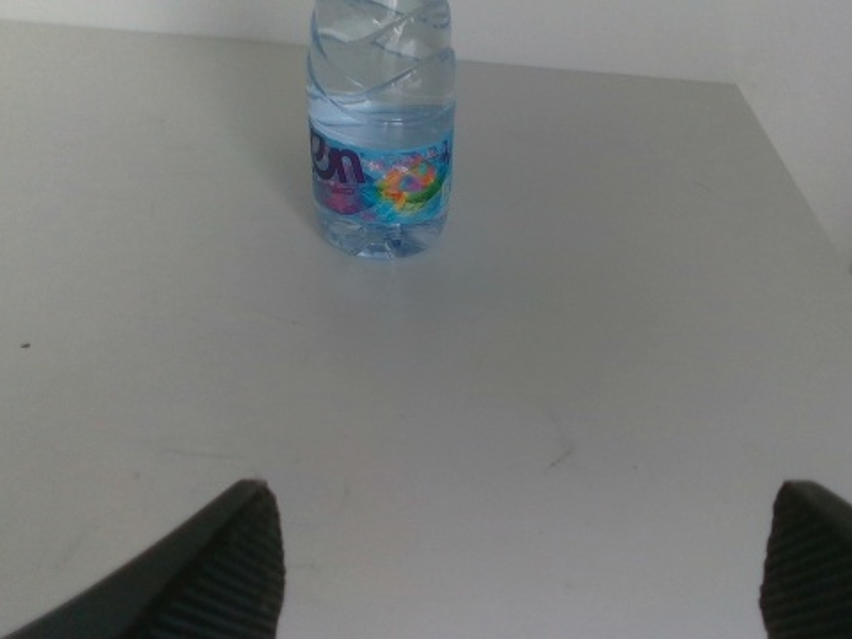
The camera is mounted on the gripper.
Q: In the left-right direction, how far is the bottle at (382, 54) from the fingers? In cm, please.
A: 4.8 cm to the left or so.
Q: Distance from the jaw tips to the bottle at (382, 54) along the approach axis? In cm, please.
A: Looks like 23.9 cm.
